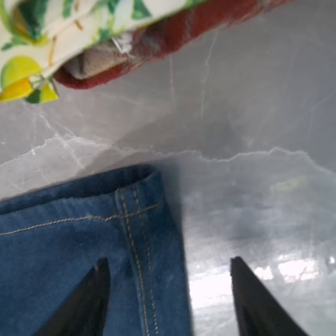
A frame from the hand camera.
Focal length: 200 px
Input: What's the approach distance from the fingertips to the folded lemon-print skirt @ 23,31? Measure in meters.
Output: Roughly 0.006 m.
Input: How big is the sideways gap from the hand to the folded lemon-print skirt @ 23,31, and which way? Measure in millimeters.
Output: 42 mm left, roughly.
